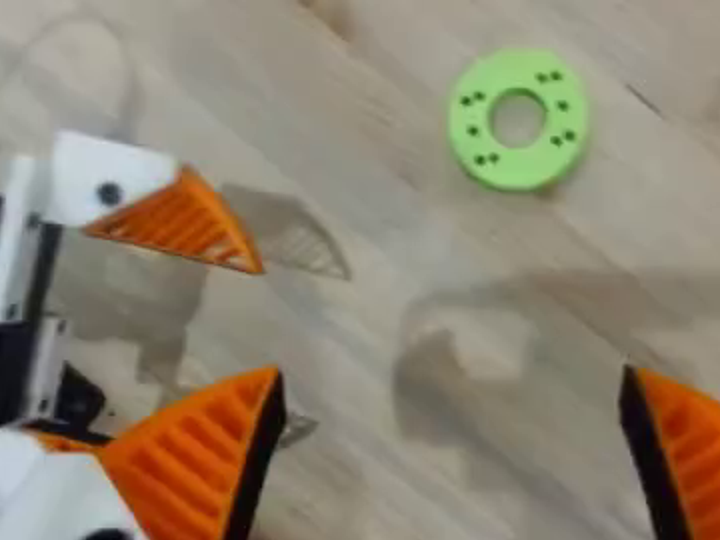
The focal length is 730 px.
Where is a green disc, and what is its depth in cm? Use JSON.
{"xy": [529, 73], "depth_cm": 45.5}
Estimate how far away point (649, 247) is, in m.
0.481
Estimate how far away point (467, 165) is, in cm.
46.5
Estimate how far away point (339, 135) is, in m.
0.485
